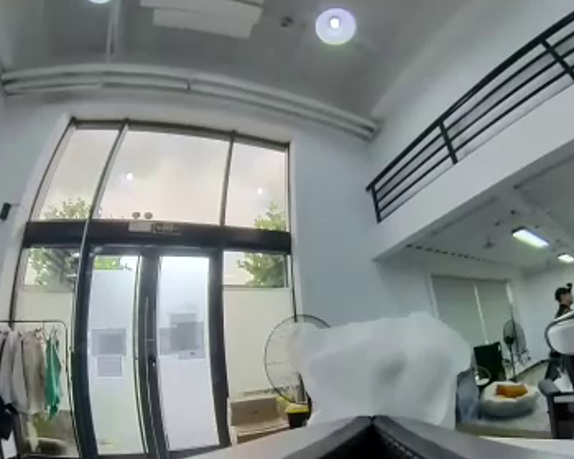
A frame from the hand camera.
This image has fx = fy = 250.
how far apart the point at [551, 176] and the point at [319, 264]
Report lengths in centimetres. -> 322
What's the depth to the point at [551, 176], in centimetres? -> 190
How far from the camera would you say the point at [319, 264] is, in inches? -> 135
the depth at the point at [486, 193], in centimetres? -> 205
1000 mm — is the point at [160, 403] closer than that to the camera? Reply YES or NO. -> NO
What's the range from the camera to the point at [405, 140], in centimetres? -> 370
